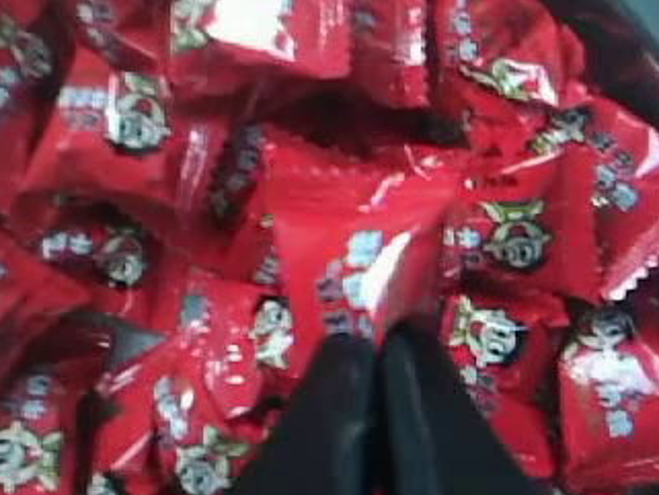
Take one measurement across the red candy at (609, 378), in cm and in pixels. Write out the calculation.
Physical size ≈ 3.2 cm
Edge pixels: (583, 314), (652, 481)
Apparent size = √((652 - 583)² + (481 - 314)²) = 181 px
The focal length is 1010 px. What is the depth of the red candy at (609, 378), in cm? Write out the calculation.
Depth = focal length · physical size / apparent size = 1010 · 3.2 / 181 = 17.9 cm
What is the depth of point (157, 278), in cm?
21.1
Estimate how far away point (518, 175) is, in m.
0.18
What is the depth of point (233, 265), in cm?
20.3
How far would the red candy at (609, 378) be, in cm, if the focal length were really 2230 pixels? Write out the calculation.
Depth = focal length · physical size / apparent size = 2230 · 3.2 / 181 = 39.4 cm
